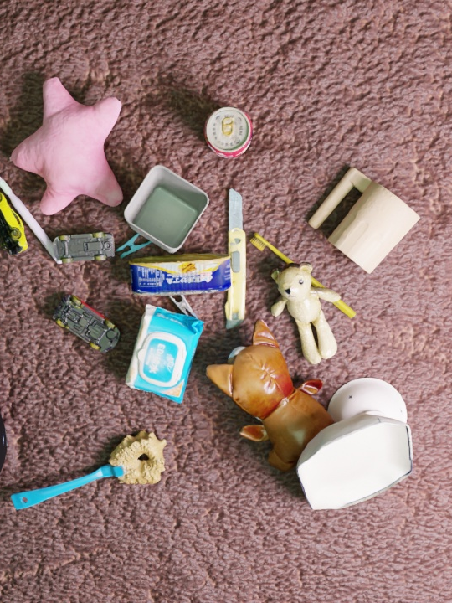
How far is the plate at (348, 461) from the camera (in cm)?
107.6
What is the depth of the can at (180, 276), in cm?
111.4
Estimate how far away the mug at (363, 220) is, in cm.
108.8
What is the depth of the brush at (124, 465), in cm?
117.5
